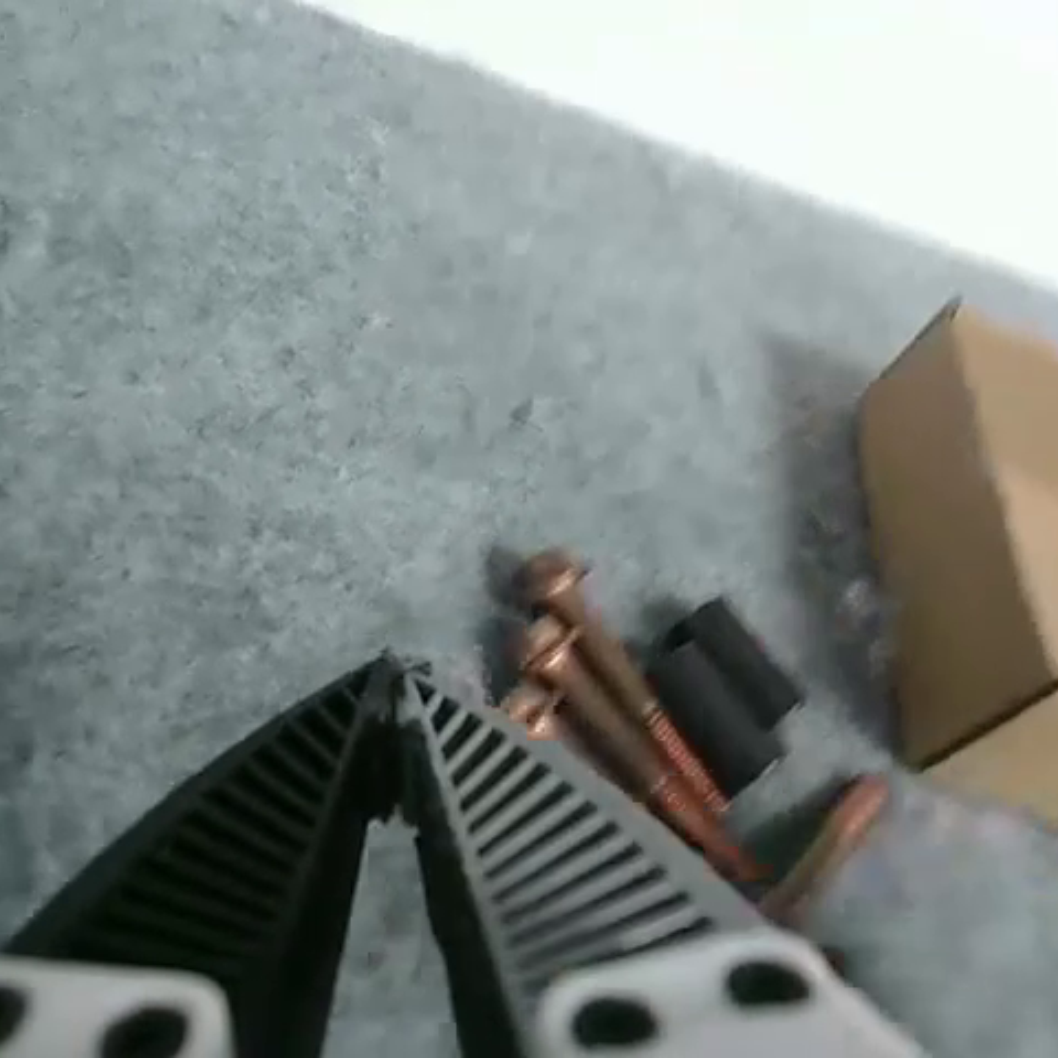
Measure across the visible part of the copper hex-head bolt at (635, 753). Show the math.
Physical span ≈ 6.6 cm
Edges: (529, 626), (740, 880)
Apparent span = √((740 − 529)² + (880 − 626)²) = 330 px
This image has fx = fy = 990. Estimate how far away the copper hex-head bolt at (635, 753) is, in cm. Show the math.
Distance from the camera = focal length × physical span / apparent span = 990 × 6.6 / 330 = 19.8 cm
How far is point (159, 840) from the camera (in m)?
0.095
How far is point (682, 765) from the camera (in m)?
0.211
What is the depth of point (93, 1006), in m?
0.071
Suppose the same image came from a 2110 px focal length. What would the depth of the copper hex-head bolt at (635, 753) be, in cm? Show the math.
Distance from the camera = focal length × physical span / apparent span = 2110 × 6.6 / 330 = 42.2 cm
